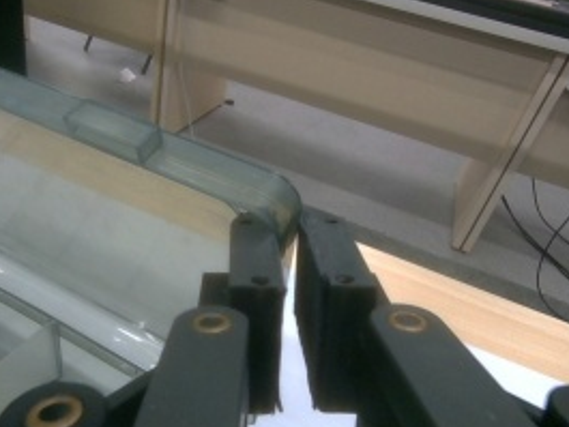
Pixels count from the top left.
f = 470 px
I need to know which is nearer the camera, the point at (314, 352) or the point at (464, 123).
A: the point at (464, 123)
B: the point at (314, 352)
B

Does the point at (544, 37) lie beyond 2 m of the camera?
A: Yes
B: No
B

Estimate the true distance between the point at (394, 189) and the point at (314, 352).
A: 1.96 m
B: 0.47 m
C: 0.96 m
A

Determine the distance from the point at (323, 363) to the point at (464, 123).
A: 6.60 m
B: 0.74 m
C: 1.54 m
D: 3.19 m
C

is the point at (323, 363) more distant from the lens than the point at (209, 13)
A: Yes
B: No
B

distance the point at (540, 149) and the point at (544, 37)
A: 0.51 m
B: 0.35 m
B

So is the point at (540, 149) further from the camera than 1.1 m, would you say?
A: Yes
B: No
A

